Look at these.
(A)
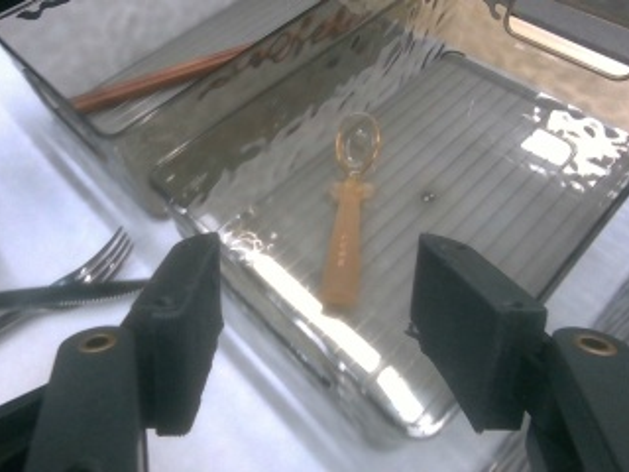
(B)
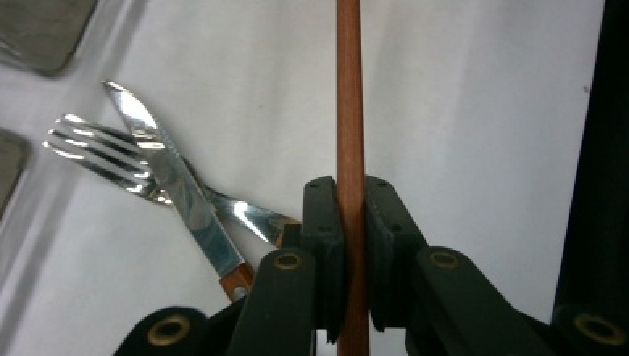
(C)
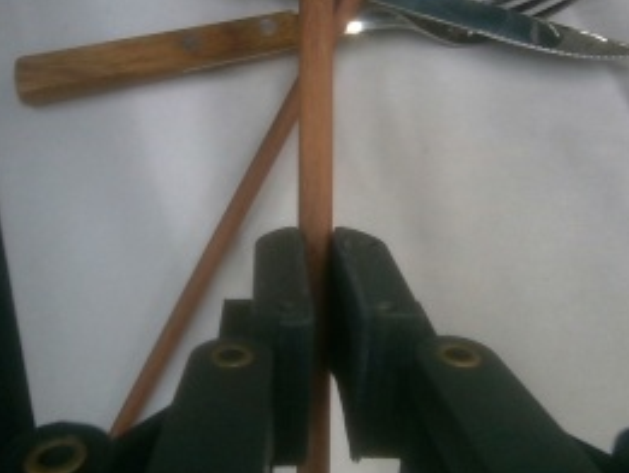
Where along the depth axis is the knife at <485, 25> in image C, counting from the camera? ~184 millimetres
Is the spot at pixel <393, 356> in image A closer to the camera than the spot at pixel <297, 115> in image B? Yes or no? no
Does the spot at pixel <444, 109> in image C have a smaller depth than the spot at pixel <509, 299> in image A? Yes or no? no
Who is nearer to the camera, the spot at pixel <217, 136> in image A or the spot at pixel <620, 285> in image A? the spot at pixel <217, 136> in image A
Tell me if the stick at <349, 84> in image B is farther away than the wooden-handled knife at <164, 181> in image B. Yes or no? no
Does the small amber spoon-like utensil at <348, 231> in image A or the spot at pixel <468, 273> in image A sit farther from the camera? the small amber spoon-like utensil at <348, 231> in image A
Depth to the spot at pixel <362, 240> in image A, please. ~253 millimetres
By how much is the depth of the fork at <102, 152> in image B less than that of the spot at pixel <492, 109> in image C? 31 millimetres
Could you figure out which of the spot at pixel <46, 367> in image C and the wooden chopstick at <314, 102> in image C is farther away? the spot at pixel <46, 367> in image C
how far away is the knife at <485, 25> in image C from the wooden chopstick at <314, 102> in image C ~115 millimetres
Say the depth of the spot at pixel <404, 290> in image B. ~76 millimetres
